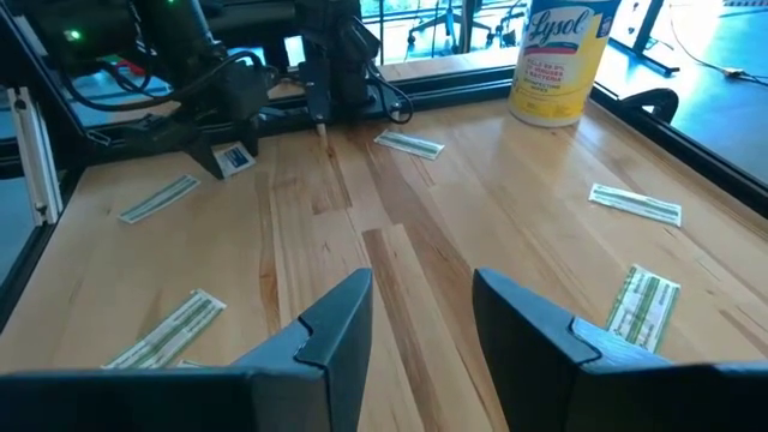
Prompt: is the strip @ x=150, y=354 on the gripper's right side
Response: No

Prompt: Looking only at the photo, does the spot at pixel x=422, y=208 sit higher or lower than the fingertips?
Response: Higher

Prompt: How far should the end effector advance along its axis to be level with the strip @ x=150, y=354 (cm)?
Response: 15.1 centimeters

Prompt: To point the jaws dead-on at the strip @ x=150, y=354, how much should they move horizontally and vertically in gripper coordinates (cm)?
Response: 20.2 centimeters left, 15.3 centimeters down

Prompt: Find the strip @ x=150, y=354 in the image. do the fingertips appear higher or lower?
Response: Higher

